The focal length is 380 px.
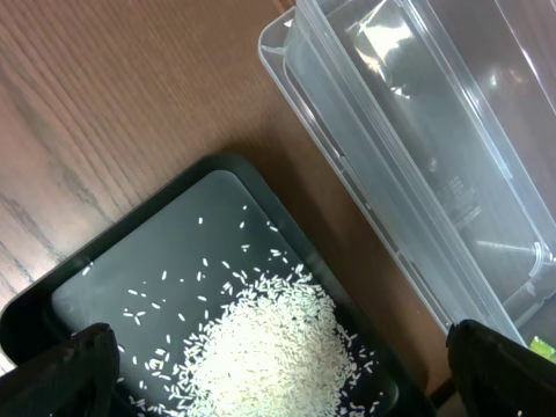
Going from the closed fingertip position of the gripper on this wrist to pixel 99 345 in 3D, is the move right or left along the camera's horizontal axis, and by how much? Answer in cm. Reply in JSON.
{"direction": "left", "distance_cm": 4.1}

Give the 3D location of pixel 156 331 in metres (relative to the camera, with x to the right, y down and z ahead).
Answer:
(-0.091, 0.092, 0.281)

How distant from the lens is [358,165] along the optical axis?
294mm

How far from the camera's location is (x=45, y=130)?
26.1 cm

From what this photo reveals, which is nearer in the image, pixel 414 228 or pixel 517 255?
pixel 414 228

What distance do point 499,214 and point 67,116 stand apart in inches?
14.14

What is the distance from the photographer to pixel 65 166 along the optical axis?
26.4 cm

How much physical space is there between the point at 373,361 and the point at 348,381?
0.027 metres

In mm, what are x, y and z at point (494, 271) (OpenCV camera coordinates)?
(193, 57, 333)

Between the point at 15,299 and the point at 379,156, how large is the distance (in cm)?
25.3

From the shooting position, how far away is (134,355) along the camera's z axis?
0.279m

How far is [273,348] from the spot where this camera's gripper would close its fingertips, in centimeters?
21.7

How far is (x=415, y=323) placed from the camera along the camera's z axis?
322 mm

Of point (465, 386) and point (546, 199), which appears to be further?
point (546, 199)

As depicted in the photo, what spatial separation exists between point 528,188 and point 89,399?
37.7 centimetres

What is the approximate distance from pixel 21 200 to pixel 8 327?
3.32 inches

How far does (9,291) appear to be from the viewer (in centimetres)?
26.1

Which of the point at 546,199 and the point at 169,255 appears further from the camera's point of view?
the point at 546,199

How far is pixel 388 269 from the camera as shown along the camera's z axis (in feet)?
1.033

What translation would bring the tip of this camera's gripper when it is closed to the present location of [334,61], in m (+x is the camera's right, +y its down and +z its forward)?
(0.030, -0.112, 0.104)

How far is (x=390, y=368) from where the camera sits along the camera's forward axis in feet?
1.046

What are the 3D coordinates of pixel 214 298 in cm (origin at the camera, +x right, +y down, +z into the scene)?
(-4.8, 6.9, 28.8)

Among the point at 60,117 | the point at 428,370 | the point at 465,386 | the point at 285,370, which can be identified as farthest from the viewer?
the point at 428,370

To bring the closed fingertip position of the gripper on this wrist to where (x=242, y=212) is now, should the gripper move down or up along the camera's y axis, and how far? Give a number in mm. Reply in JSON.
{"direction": "up", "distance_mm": 31}

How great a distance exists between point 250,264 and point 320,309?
0.069m

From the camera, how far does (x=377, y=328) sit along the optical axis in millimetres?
315

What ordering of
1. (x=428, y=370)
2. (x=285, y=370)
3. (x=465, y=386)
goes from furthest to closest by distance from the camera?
(x=428, y=370) → (x=285, y=370) → (x=465, y=386)
